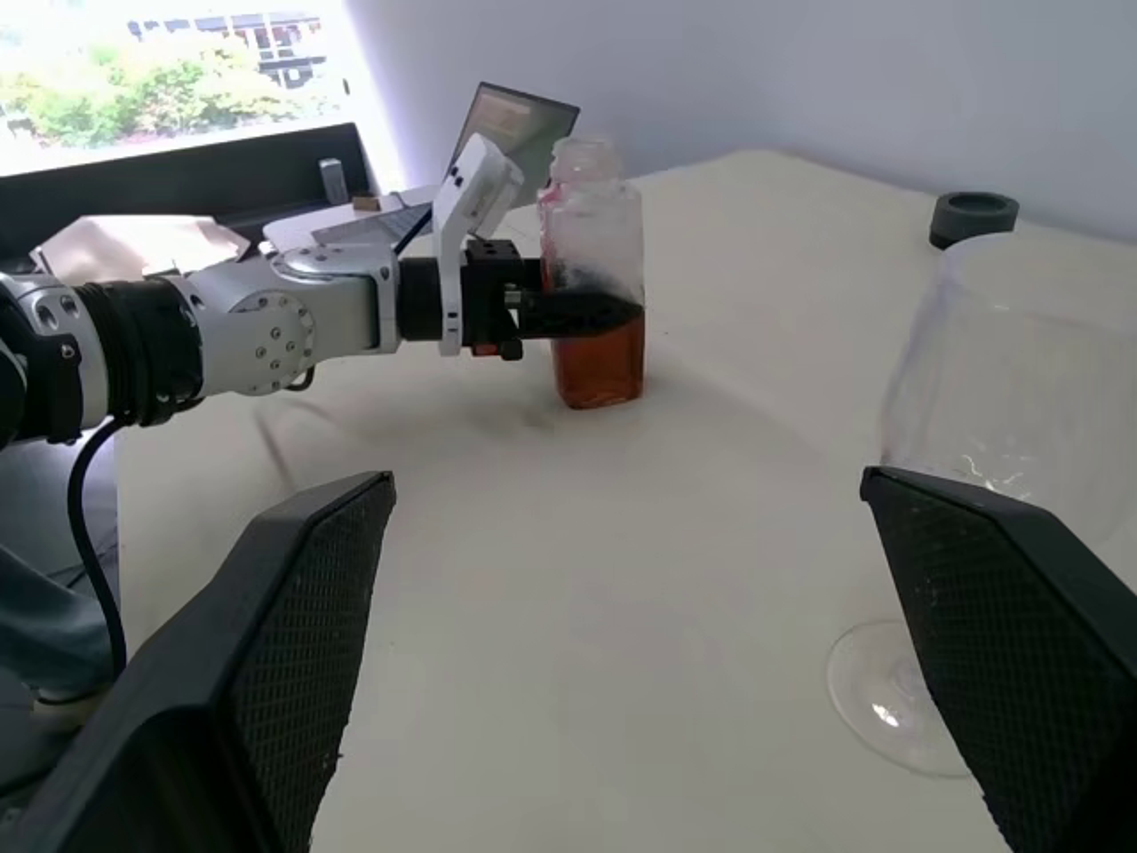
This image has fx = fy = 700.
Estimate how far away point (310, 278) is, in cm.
36.2
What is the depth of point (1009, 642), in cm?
7.1
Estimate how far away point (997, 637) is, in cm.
7.3
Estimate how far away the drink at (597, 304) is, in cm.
41.5
